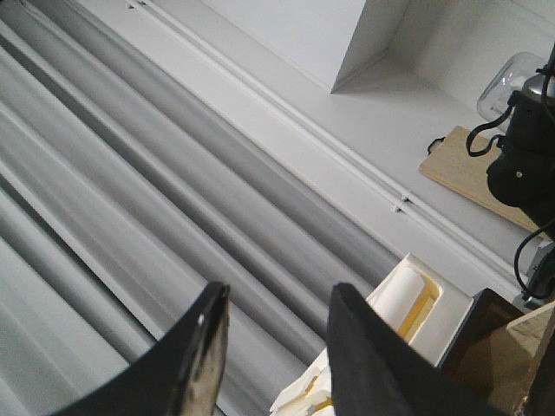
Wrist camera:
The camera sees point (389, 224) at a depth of 1160 millimeters.
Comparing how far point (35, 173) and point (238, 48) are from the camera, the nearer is point (35, 173).
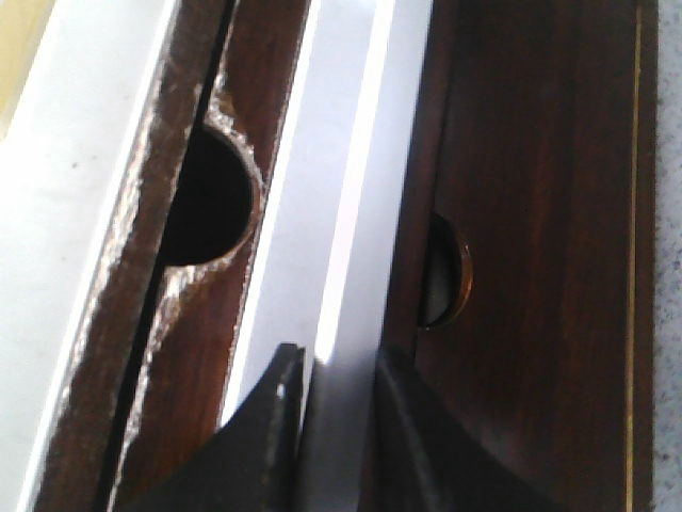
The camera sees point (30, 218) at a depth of 130 millimeters.
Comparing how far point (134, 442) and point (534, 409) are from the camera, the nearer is point (134, 442).
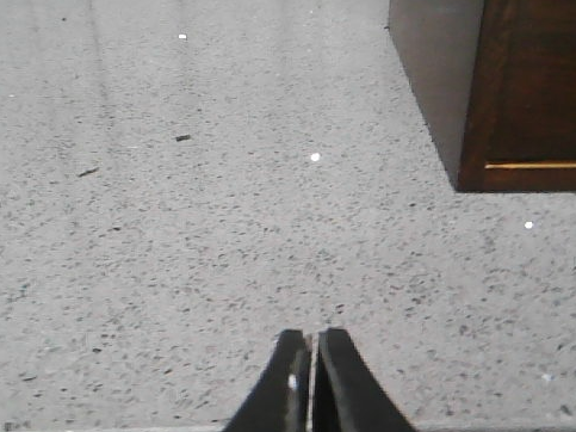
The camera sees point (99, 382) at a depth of 188 millimeters.
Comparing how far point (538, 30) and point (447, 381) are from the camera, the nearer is point (447, 381).
